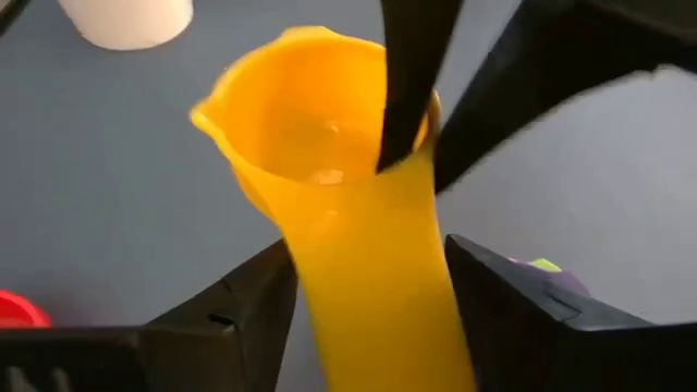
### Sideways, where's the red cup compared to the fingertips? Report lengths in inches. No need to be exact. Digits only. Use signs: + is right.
-7

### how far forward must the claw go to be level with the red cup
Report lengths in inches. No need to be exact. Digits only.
2

